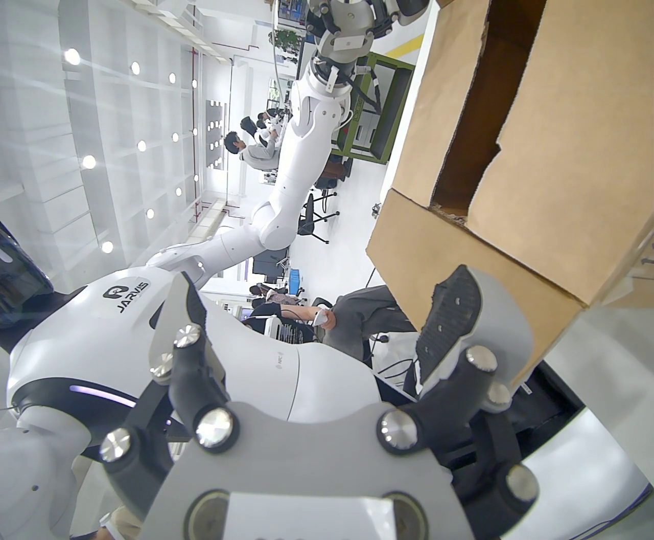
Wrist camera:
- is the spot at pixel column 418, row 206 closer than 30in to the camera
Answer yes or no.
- Yes.
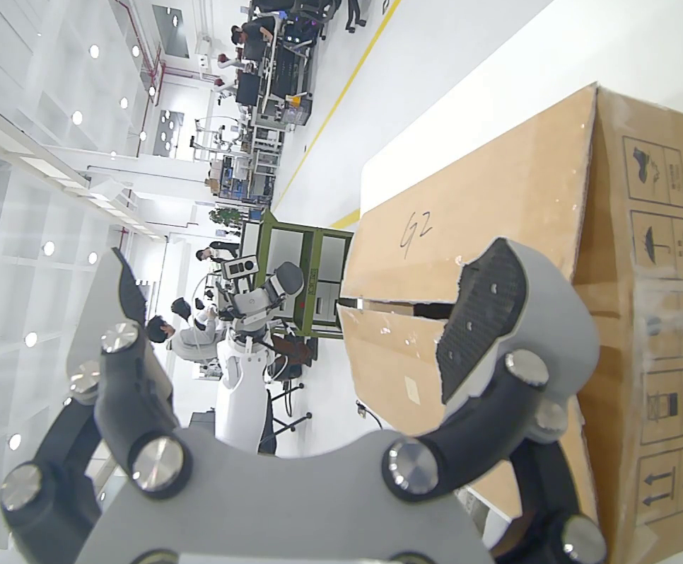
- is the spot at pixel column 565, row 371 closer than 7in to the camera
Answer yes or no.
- Yes.
